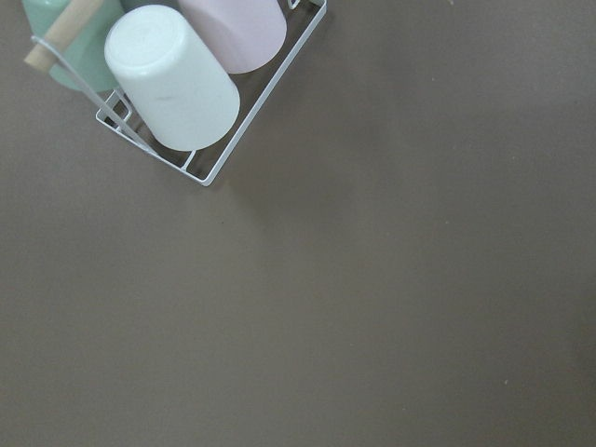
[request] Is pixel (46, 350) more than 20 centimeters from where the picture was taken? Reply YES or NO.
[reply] YES.
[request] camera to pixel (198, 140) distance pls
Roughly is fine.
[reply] That's 32 centimeters.
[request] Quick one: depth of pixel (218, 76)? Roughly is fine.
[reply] Somewhere near 31 centimeters.
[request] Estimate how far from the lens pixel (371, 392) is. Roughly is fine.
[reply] 37 centimeters from the camera.
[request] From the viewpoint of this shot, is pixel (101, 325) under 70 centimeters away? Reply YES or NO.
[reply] YES.
